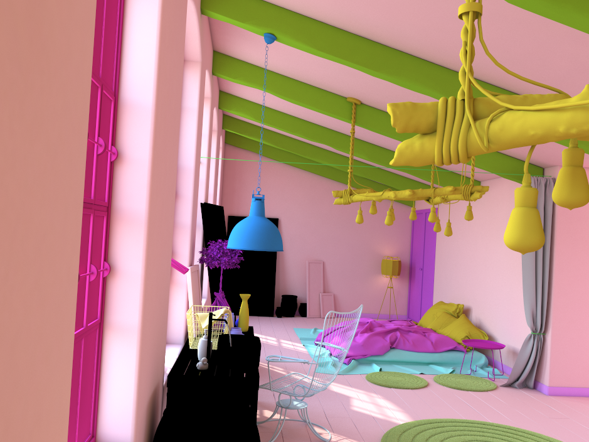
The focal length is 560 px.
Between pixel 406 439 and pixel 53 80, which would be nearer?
pixel 53 80

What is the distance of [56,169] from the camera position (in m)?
1.45

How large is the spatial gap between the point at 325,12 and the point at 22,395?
4.37 metres

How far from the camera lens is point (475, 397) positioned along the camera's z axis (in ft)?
22.2

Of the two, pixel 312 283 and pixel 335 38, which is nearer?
pixel 335 38

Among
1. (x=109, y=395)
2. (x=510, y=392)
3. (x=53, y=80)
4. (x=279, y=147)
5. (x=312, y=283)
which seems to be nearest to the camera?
(x=53, y=80)

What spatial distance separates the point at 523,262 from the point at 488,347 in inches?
55.0

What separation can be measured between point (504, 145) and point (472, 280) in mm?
8568

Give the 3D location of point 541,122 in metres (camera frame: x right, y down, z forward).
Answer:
(0.61, -0.24, 1.36)

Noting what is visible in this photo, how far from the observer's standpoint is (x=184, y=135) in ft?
18.2

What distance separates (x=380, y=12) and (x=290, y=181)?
27.3ft

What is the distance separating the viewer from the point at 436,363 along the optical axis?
842cm

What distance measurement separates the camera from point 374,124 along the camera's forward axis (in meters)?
7.25

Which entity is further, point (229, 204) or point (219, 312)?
point (229, 204)

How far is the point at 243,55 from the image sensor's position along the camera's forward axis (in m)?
6.89

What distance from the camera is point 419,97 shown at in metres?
6.30

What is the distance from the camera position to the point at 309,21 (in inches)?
202

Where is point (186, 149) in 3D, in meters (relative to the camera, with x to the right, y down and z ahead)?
(-1.07, -0.71, 5.53)

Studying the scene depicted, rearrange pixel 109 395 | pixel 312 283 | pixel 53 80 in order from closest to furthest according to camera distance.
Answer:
pixel 53 80 < pixel 109 395 < pixel 312 283

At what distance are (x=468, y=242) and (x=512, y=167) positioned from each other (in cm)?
262

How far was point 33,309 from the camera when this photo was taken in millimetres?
1342

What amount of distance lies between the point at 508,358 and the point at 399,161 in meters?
7.38

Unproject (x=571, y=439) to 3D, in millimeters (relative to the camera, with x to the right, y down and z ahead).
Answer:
(2715, 2145, 5452)
